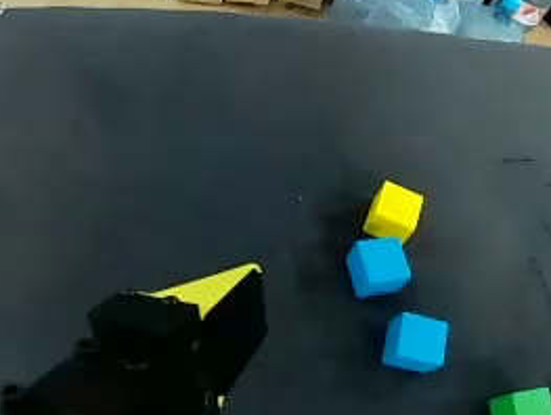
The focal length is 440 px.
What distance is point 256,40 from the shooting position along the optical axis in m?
0.400

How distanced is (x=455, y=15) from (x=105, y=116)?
47.25 inches

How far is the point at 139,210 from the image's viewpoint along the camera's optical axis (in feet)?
0.983

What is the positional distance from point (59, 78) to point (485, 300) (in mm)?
384

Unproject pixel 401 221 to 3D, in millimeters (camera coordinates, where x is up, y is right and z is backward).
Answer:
(-10, 85, -292)

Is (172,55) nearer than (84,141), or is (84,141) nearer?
(84,141)

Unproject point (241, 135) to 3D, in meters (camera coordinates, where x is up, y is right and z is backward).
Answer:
(0.055, -0.027, -0.344)

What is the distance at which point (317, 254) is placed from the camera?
11.97 inches

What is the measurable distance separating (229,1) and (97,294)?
1487mm

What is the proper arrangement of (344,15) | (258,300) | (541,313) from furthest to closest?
(344,15), (541,313), (258,300)

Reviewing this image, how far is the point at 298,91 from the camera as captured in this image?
1.235 feet

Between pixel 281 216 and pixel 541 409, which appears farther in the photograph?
pixel 281 216

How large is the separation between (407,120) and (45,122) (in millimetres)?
316

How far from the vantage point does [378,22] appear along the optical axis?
48.29 inches

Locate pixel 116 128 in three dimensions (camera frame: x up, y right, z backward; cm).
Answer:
(5.3, -12.7, -32.7)

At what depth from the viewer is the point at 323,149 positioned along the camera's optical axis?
34.9 centimetres

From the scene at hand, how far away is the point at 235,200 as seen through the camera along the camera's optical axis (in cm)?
31.6

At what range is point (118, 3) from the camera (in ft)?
4.833

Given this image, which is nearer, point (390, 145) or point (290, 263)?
point (290, 263)

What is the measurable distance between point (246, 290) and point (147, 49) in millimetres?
327

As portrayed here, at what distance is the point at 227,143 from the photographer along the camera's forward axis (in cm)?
33.8

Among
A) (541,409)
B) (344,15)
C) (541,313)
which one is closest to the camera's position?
(541,409)

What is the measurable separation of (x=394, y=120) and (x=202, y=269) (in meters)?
0.215
